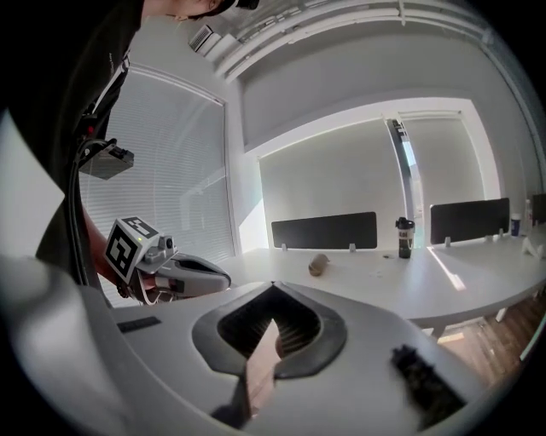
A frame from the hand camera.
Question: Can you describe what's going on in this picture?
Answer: A wide, rounded view shows a bright room with a long white table running along a wall with covered windows. A person in dark clothes stands at the left beside a handheld device with a black-and-white marker cube on it. A grey gripper fills the foreground, and a few items, including a dark bottle, sit on the table.

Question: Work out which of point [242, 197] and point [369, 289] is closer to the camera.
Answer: point [369, 289]

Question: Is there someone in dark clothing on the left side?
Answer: Yes, there is.

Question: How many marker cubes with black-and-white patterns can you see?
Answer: There is one patterned marker cube, on the left.

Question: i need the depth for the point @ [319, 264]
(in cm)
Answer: 58.3

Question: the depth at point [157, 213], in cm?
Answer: 65.6

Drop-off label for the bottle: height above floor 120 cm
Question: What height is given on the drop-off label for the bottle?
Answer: The label gives a height of 120 cm above the floor.

